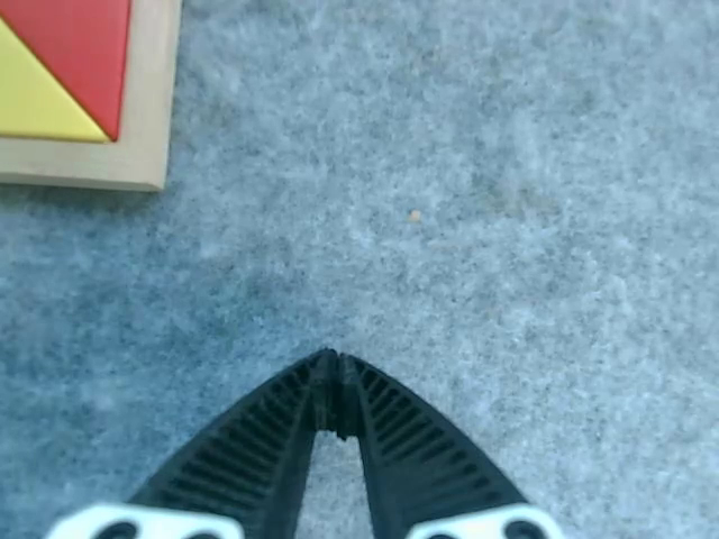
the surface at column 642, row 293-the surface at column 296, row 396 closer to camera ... The surface at column 296, row 396.
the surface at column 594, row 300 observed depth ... 14.0 cm.
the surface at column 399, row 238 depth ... 13.7 cm.
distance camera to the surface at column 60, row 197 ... 13.0 cm.
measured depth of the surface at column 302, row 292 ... 13.3 cm.
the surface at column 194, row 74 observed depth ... 13.7 cm.
